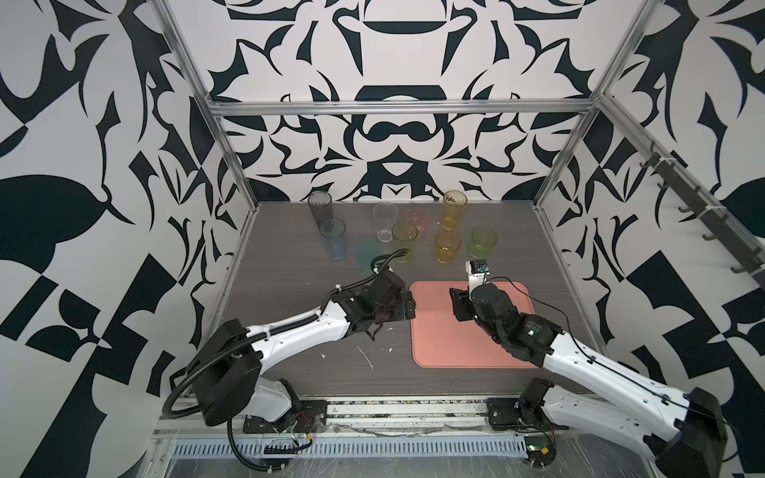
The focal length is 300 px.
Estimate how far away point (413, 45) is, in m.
0.839
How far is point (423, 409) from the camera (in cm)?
76.9
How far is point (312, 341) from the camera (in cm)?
53.3
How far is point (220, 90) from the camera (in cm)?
93.2
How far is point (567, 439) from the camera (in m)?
0.724
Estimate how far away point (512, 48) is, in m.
0.848
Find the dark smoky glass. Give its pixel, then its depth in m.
(320, 202), 1.117 m
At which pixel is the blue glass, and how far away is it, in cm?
(335, 234), 95.4 cm
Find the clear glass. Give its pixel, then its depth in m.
(385, 214), 1.031 m
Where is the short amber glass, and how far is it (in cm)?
(445, 251), 108.5 cm
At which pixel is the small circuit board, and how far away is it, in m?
(540, 451), 0.715 m
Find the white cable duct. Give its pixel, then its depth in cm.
(420, 445), 71.7 cm
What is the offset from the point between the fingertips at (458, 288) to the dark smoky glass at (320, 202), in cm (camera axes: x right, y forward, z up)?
-43.4, 31.3, 26.1
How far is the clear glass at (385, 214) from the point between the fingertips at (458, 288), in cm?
36.8
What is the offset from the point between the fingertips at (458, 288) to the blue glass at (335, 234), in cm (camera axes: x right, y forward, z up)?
-35.3, 15.0, 14.4
